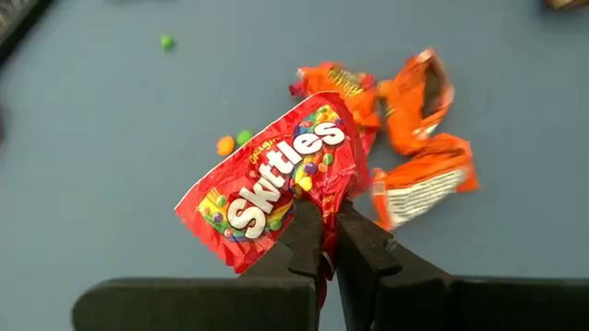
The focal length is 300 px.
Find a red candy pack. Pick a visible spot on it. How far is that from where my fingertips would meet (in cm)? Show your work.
Where the fingertips would meet: pixel (324, 220), depth ≈ 11.0 cm
Red candy pack: pixel (301, 160), depth ≈ 10.5 cm
Forward = object depth - fingertip depth = 10.5 - 11.0 = -0.5 cm
Right of the fingertips ≈ -0.9 cm
Down from the fingertips ≈ -2.2 cm
Distance = √(forward² + right² + down²) = √((-0.5)² + (-0.9)² + (-2.2)²) = 2.4 cm
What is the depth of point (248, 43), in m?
0.284
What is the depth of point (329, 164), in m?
0.103
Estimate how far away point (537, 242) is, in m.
0.168
